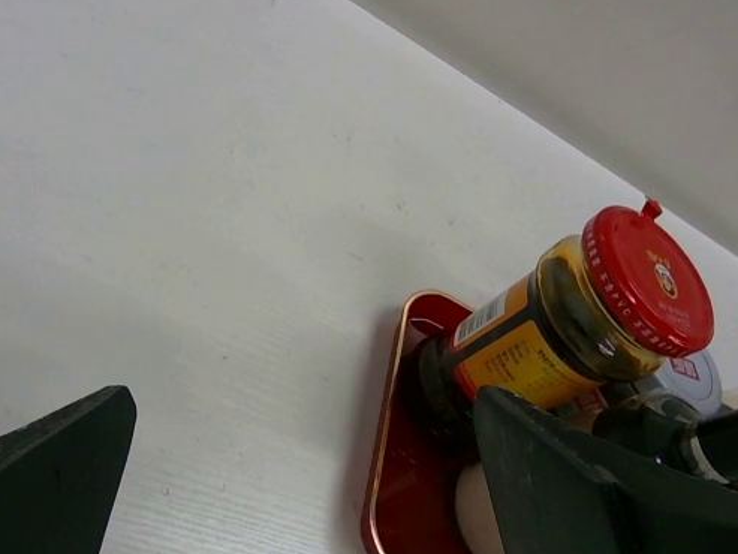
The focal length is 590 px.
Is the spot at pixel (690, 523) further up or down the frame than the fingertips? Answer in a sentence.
In the frame, the spot at pixel (690, 523) appears further down.
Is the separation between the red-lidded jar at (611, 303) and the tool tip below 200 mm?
Yes
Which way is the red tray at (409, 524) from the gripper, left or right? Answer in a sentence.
In this image, the red tray sits on the gripper's right.
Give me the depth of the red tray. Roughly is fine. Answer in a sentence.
The red tray lies at roughly 280 mm from the camera.
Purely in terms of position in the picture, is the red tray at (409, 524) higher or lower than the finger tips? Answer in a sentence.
In the picture, the red tray at (409, 524) appears lower than the finger tips.
